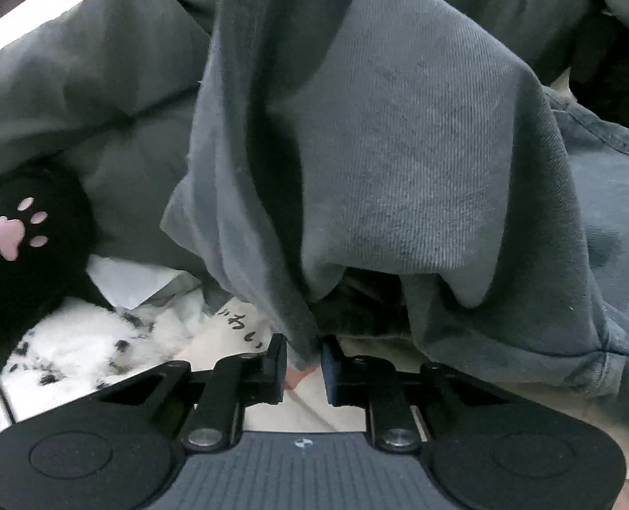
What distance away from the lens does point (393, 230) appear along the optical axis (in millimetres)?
79

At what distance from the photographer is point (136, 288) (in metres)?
0.334

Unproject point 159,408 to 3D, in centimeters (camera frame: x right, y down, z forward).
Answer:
(-3.4, 3.4, 6.1)

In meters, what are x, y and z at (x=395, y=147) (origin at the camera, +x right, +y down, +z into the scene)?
(0.020, -0.026, 0.076)

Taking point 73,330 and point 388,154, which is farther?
point 73,330

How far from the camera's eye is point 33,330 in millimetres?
265

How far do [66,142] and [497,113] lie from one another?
0.432 meters

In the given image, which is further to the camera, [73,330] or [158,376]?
[73,330]

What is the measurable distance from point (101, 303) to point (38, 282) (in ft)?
0.286

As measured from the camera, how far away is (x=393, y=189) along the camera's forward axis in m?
0.078

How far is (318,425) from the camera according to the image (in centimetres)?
22.5

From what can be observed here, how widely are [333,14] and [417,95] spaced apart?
32 millimetres

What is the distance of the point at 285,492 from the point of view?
0.041m

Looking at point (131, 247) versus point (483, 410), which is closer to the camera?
point (483, 410)

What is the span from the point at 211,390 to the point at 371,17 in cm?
10.3

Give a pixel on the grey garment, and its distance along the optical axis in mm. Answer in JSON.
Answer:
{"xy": [376, 149], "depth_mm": 77}

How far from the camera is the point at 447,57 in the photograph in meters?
0.065

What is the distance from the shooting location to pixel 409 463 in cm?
4.8
